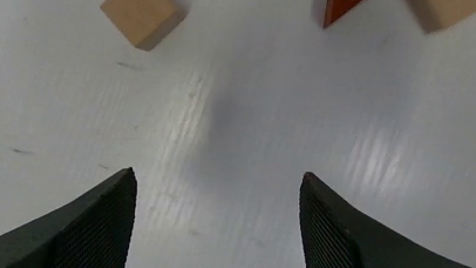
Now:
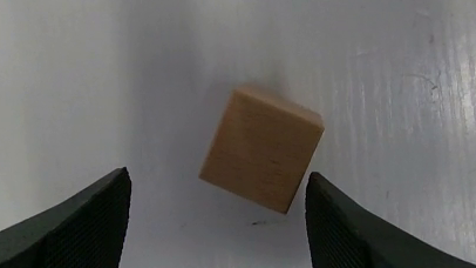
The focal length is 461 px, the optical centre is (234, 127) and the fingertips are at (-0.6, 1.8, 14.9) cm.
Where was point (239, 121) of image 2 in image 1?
out of view
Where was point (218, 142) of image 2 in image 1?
out of view
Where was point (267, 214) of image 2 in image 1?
[130, 53]
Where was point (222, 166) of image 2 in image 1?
[115, 7]
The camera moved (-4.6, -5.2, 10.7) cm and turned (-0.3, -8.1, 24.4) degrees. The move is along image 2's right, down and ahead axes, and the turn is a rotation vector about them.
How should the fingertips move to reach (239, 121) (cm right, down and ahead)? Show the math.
Match in image 1: out of view, so can't triangulate
Depth by eye ~ 13.9 cm
Right of the camera = (x - centre x) * depth / focal length = (239 - 234) * 13.9 / 461 = 0.2 cm
Down from the camera = (y - centre y) * depth / focal length = (121 - 127) * 13.9 / 461 = -0.2 cm
Offset = (right, down, depth) - fingertips = (0.2, -0.2, 13.9) - (-0.6, 1.8, 14.9) = (0.8, -2.0, -1.0) cm
Is that point where the fingertips would close? no
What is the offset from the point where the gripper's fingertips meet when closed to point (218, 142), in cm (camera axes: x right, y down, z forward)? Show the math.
Match in image 1: out of view, so can't triangulate
Depth by eye ~ 14.2 cm
Right of the camera = (x - centre x) * depth / focal length = (218 - 234) * 14.2 / 461 = -0.5 cm
Down from the camera = (y - centre y) * depth / focal length = (142 - 127) * 14.2 / 461 = 0.5 cm
Offset = (right, down, depth) - fingertips = (-0.5, 0.5, 14.2) - (-0.6, 1.8, 14.9) = (0.1, -1.3, -0.7) cm
Is that point where the fingertips would close? maybe
